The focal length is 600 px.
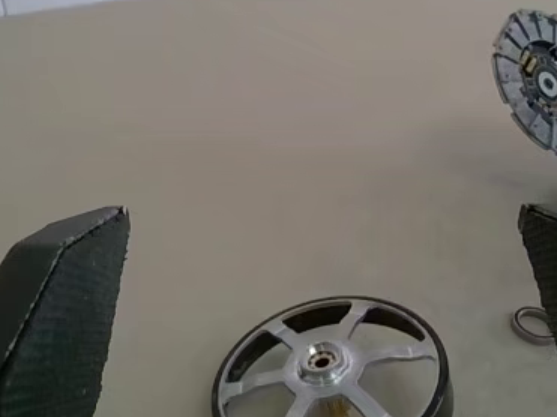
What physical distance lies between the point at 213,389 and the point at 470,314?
104 mm

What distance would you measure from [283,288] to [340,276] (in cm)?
2.5

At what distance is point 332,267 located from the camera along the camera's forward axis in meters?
0.25

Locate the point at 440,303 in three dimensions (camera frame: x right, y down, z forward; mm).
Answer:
(62, 37, 234)

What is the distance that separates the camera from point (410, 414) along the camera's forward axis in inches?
7.25

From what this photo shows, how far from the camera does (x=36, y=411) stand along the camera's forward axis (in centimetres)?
6.6

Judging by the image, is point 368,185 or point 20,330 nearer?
point 20,330

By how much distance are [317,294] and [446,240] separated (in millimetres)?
70

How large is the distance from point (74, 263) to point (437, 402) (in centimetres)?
11.7

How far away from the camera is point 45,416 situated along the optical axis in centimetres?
6.8

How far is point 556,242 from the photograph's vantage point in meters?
0.09

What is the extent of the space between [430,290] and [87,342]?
0.18 meters

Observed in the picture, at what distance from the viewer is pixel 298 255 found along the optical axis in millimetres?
257

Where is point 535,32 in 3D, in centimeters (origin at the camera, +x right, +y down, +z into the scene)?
(11.5, -7.9, 26.5)

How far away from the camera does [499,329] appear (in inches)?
8.80

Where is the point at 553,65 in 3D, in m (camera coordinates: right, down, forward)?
(0.124, -0.065, 0.268)

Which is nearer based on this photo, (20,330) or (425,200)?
(20,330)

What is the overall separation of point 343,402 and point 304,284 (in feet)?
0.23

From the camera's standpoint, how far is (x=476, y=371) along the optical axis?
20.5cm

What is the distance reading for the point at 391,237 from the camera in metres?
0.27
